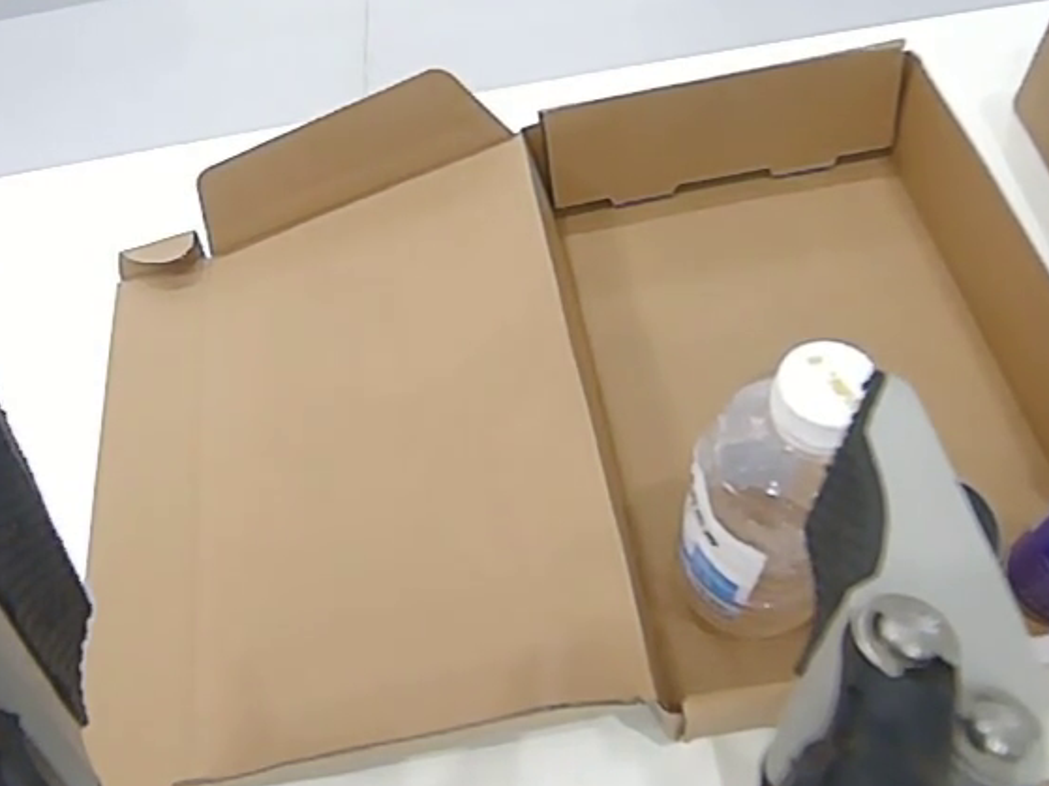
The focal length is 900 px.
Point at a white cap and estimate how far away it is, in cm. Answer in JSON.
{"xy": [819, 389], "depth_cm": 26.6}
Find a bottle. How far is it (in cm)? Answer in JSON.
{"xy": [760, 464], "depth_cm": 29.5}
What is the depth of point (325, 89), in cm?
188.5
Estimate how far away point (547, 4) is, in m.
1.92
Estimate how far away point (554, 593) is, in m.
0.37
